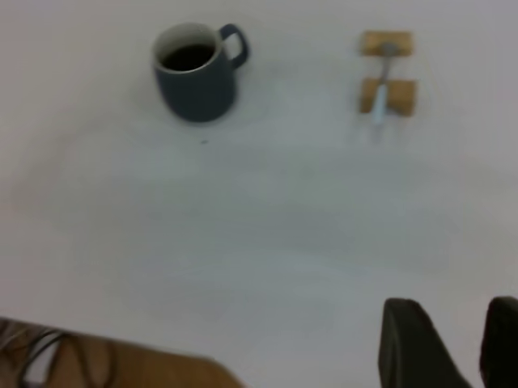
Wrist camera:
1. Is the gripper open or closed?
Open
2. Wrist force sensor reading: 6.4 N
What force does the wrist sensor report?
6.4 N
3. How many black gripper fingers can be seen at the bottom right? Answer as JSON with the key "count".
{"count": 2}
4. Based on this photo, what's the distance between the cup at pixel (197, 80) and the thing at pixel (382, 80)? [m] No need to be exact.
0.21 m
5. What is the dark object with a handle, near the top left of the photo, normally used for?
Holding drinks
